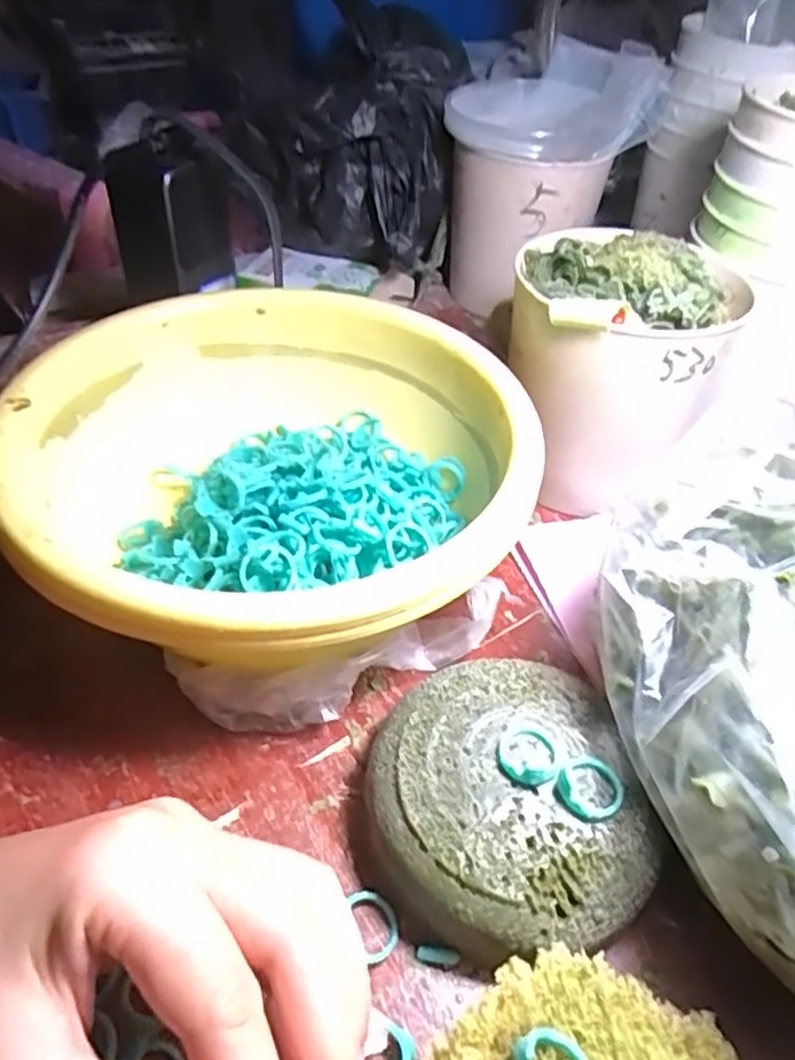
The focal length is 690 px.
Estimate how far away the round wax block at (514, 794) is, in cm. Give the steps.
Opposite edges: (495, 658), (495, 967)
Actual size ≈ 11.2 cm
Size in pixels = 967 - 658 = 309 px
Distance from the camera = focal length × actual size / size in pixels = 690 × 11.2 / 309 = 25.0 cm
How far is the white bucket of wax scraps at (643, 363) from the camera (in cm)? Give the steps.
Opposite edges: (594, 228), (594, 515)
Actual size ≈ 15.3 cm
Size in pixels = 515 - 228 = 287 px
Distance from the camera = focal length × actual size / size in pixels = 690 × 15.3 / 287 = 36.8 cm
